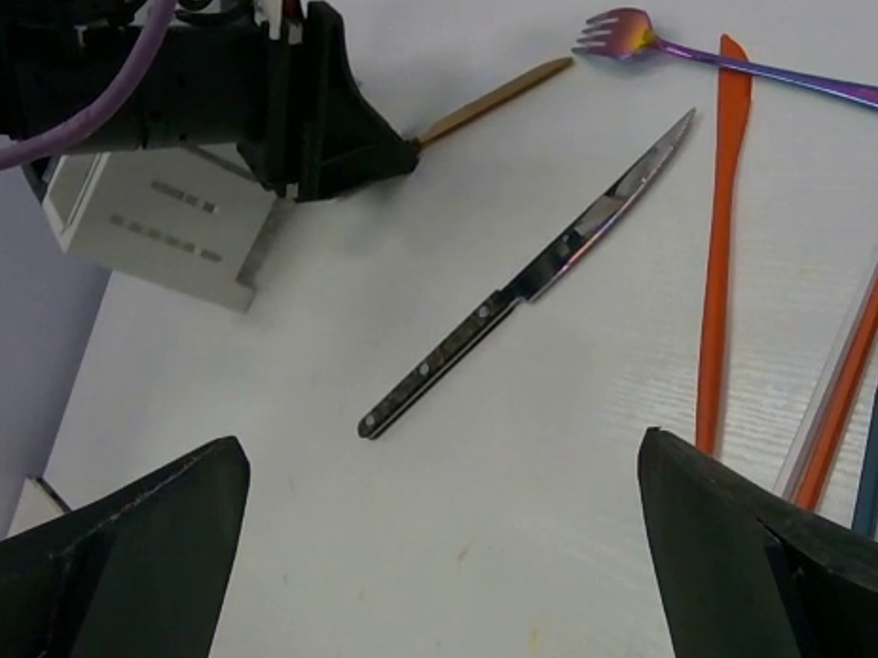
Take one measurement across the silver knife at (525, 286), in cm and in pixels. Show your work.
Real size: about 21.8 cm
Endpoints: (363, 437), (682, 141)
Size in the image = sqrt((682 - 363)^2 + (437 - 141)^2) = 435 px
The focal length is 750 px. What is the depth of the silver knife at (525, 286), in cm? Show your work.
Depth = focal length * real size / size in the image = 750 * 21.8 / 435 = 37.6 cm
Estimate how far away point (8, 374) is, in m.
0.758
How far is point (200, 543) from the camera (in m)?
0.122
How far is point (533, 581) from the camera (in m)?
0.315
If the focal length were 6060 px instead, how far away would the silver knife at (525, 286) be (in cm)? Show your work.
Depth = focal length * real size / size in the image = 6060 * 21.8 / 435 = 303.7 cm
